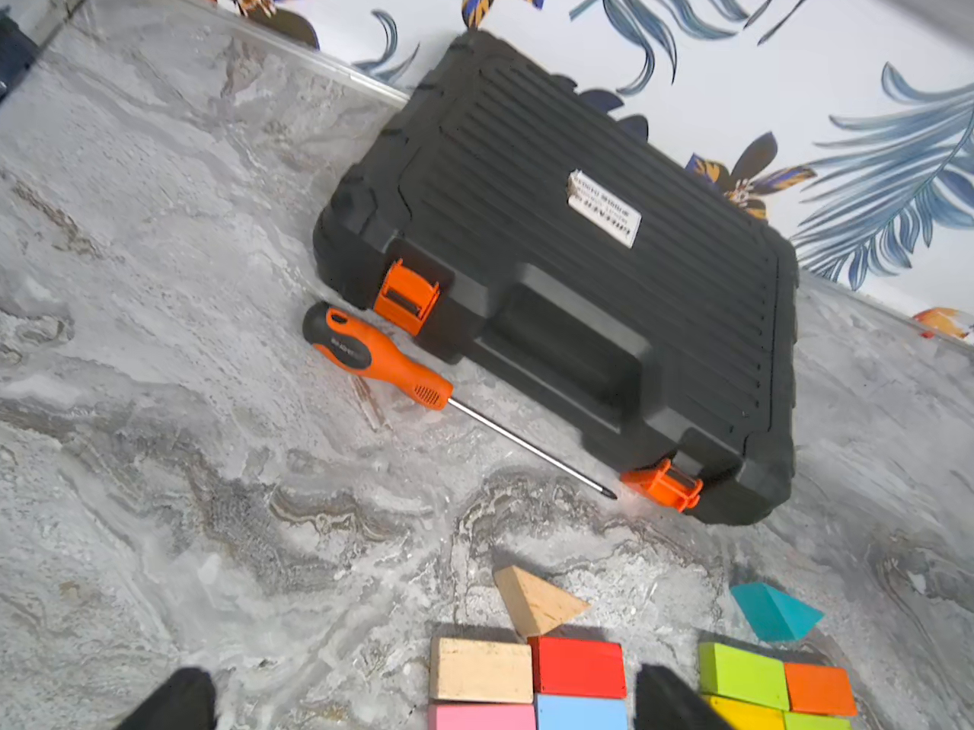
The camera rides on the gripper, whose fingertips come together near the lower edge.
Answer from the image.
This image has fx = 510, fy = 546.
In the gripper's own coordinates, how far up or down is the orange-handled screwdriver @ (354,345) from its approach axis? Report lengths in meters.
0.029 metres down

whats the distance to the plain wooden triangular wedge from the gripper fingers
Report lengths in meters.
Around 0.245 metres

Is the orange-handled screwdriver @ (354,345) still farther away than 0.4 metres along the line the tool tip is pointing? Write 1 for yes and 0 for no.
0

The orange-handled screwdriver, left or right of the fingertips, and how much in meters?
0.047 metres to the left

